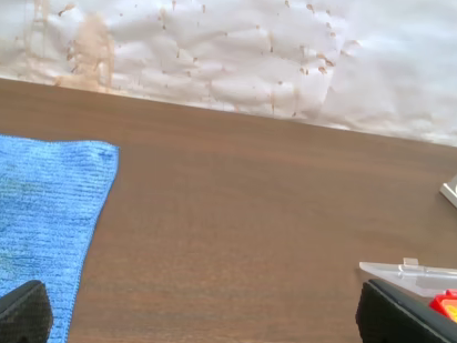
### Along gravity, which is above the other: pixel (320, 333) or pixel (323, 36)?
pixel (323, 36)

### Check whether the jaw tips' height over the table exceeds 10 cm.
yep

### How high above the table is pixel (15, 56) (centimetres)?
3.4 cm

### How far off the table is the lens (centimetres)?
24.1 cm

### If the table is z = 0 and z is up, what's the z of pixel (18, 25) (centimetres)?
8.1 cm

